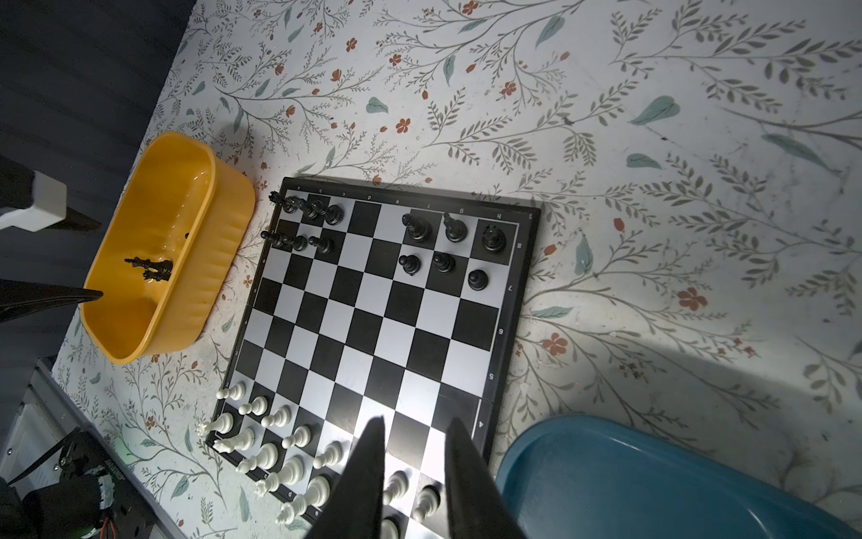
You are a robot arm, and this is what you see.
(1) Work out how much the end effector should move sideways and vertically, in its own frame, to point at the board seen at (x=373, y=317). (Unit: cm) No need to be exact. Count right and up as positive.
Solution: (-4, -8)
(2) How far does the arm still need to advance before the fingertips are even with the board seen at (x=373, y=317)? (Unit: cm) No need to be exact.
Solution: 16
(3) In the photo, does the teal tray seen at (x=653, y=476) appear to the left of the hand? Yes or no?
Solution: No.
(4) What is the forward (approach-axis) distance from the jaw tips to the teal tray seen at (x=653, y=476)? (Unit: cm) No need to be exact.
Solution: 5
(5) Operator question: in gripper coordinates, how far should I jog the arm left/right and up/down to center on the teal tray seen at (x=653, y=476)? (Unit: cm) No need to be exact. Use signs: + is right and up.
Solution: (15, -11)
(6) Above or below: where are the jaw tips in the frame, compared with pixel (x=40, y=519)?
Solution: Above.
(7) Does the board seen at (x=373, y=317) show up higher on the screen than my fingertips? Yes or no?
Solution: Yes.
